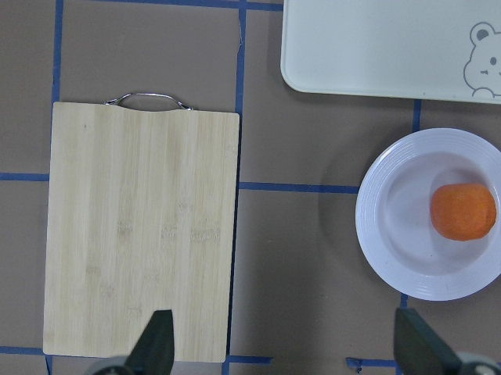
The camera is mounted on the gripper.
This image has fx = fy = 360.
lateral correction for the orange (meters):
right 0.235
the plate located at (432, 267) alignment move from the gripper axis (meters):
right 0.223, then down 0.083
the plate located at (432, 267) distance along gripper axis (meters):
0.315
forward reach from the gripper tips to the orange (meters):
0.272
